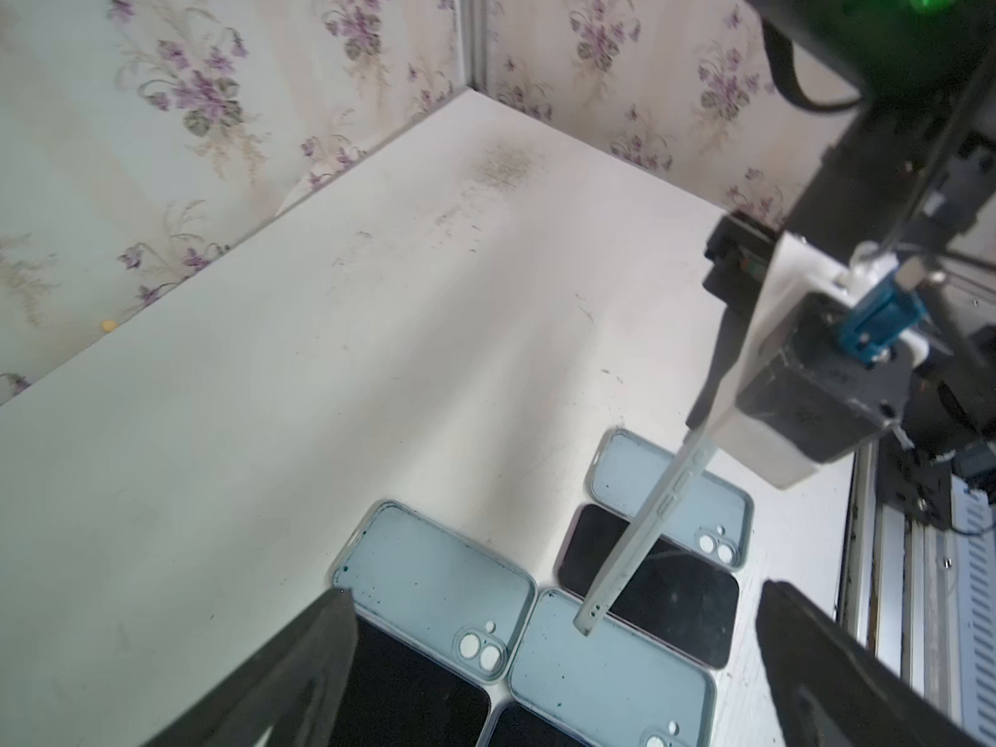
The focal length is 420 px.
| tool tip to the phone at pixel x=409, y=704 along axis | 102 millimetres |
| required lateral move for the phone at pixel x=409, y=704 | Left |
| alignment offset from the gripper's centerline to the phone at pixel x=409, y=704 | 103 millimetres to the left, 237 millimetres down |
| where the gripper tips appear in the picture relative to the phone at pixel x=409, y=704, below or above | Above |
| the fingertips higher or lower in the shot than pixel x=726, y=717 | Higher |
